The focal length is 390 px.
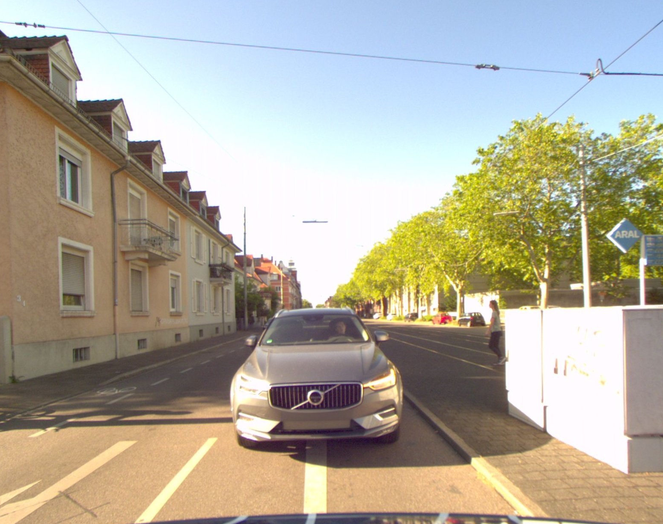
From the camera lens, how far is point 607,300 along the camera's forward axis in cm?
4492

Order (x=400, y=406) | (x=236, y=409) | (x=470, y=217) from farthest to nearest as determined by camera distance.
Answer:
(x=470, y=217), (x=400, y=406), (x=236, y=409)

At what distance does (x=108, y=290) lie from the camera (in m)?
13.3

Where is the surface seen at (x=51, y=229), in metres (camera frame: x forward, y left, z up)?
(10.64, 7.80, 0.86)

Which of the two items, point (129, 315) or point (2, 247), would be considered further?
point (129, 315)

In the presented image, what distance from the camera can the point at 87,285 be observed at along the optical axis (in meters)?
12.2

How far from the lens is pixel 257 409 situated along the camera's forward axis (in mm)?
3636

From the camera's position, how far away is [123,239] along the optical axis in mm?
14422

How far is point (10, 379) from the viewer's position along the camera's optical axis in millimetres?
8487

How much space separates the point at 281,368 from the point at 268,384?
1.42 feet

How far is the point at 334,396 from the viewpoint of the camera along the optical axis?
11.9 feet

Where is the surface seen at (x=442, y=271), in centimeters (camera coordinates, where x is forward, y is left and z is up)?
(5264, -1438, -154)

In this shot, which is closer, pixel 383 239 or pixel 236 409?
pixel 236 409

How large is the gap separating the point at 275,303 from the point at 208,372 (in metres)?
59.0

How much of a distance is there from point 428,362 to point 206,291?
17.6 meters

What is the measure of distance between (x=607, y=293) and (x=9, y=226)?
163ft

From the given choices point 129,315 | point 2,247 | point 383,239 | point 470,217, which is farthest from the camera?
point 383,239

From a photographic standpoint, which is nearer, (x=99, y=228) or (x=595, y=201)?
(x=99, y=228)

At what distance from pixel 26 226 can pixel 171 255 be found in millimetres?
7455

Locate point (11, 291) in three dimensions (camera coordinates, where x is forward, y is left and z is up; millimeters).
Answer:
(8956, 7704, -722)

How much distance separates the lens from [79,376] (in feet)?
33.6

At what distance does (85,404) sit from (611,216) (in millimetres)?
33975

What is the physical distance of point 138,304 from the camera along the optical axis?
15868 millimetres
